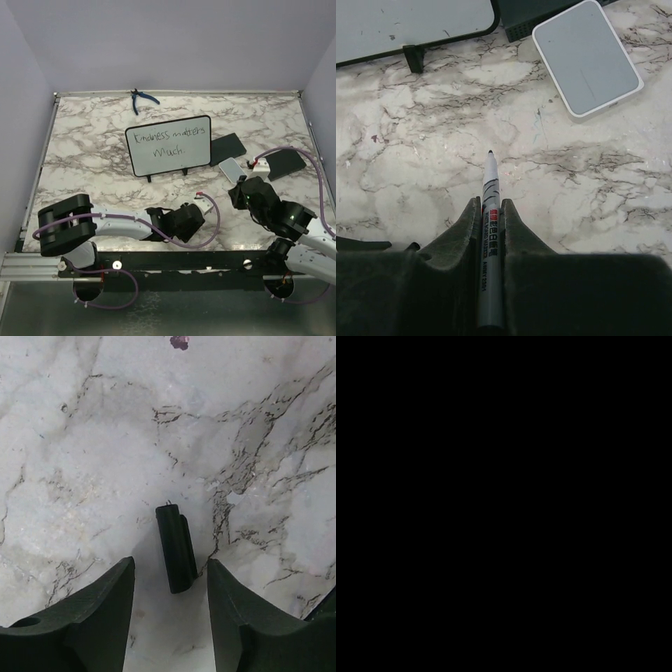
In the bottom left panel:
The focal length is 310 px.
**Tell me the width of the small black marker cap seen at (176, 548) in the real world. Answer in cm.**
1.5 cm.

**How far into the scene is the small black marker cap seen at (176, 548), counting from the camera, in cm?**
14.7 cm.

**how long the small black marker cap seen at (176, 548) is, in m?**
0.044 m.

